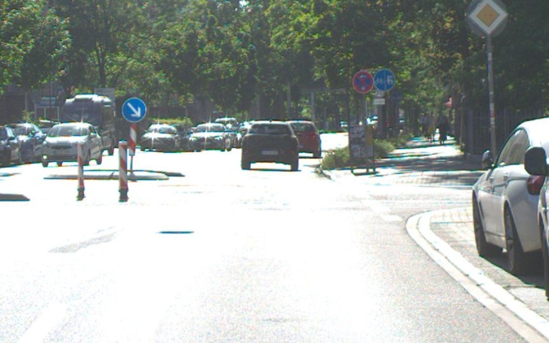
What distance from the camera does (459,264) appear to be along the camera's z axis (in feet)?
75.3

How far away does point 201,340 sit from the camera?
49.7 ft

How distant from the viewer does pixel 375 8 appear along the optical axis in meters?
72.4

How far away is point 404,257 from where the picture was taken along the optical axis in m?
24.1

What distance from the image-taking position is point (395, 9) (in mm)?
77631

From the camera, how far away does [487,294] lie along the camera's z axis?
1920cm

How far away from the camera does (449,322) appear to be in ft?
54.2

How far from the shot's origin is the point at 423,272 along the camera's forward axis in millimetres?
21652

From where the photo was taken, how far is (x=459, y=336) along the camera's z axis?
15491 millimetres
